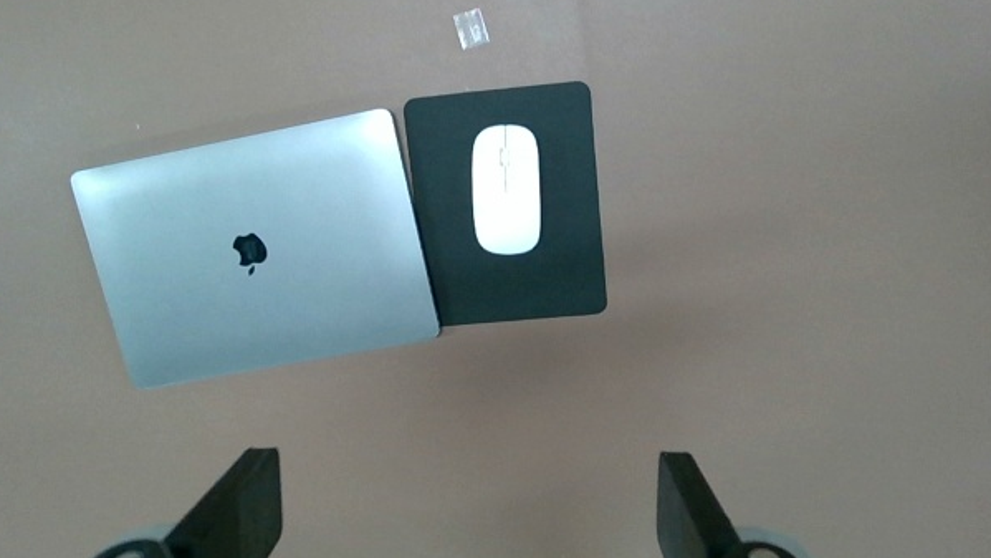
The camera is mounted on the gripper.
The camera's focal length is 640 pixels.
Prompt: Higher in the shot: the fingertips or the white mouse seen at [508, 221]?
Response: The white mouse seen at [508, 221]

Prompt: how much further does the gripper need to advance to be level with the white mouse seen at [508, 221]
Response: About 404 mm

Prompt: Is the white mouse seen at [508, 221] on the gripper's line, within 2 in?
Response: Yes

